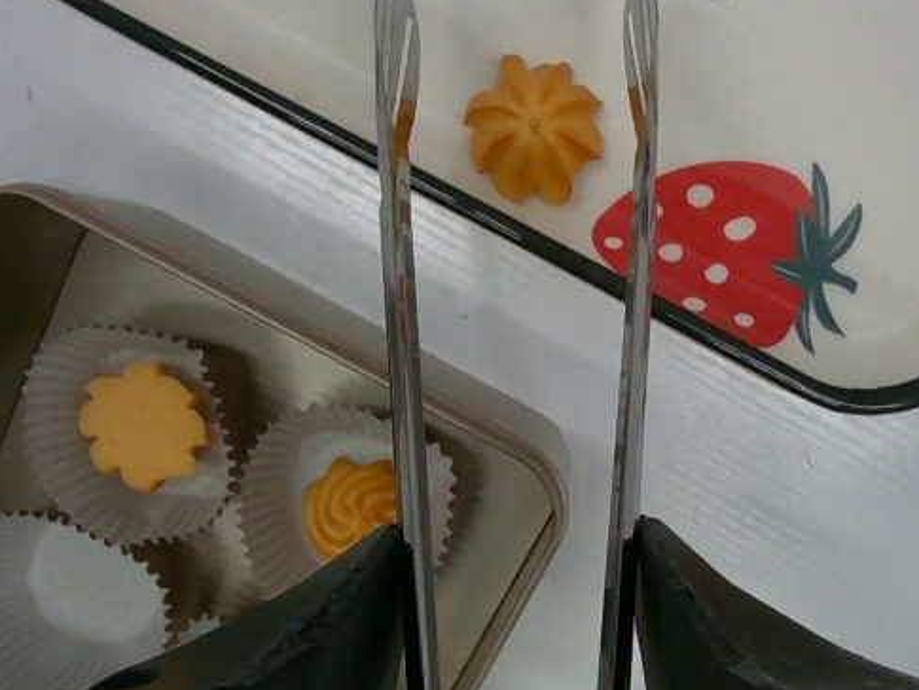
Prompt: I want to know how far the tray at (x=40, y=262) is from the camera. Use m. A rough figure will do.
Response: Roughly 0.23 m from the viewpoint.

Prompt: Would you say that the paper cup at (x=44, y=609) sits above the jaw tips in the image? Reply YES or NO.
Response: NO.

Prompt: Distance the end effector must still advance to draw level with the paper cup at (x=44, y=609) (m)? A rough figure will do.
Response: Approximately 0.05 m.

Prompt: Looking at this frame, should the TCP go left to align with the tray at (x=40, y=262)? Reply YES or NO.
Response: YES

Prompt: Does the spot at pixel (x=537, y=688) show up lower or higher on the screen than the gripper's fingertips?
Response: In the shot, the spot at pixel (x=537, y=688) appears lower than the gripper's fingertips.

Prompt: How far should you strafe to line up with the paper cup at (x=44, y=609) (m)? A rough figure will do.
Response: About 0.18 m to the left.

